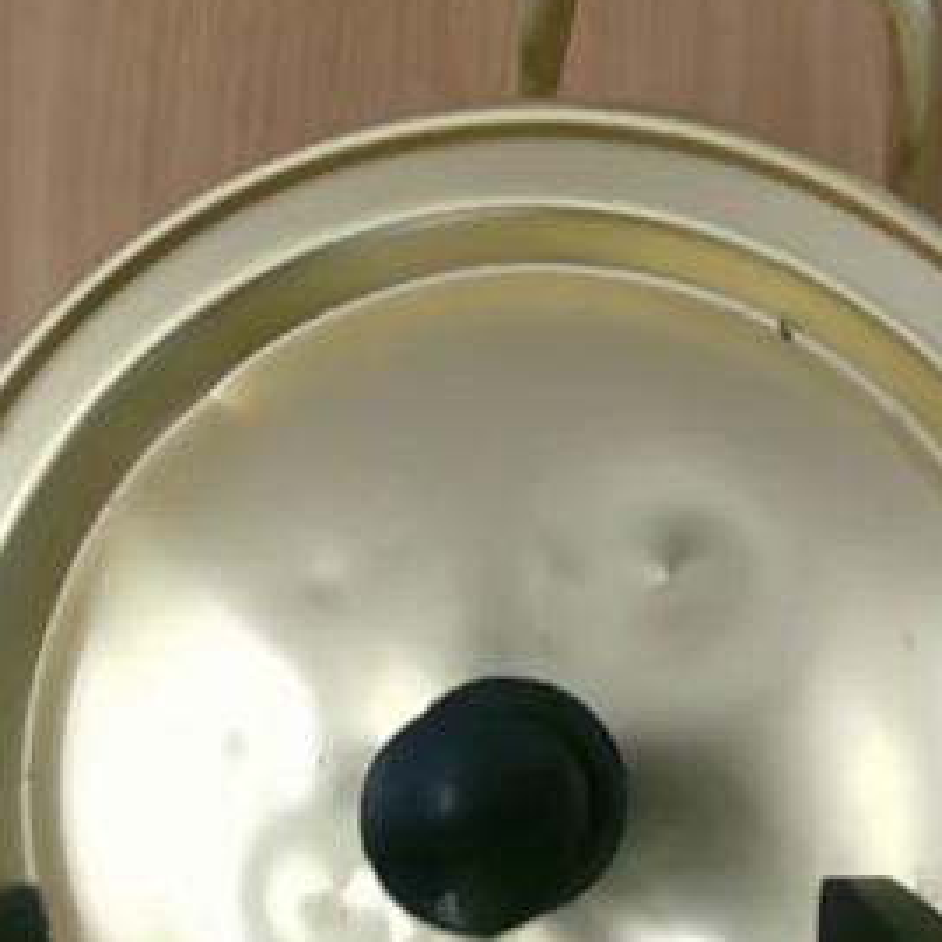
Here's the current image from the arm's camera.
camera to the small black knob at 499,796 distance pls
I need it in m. 0.138 m.
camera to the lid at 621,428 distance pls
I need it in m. 0.166 m.
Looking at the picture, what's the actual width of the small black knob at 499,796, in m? The small black knob at 499,796: about 0.030 m.
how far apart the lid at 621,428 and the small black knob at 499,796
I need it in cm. Close to 5.1 cm.
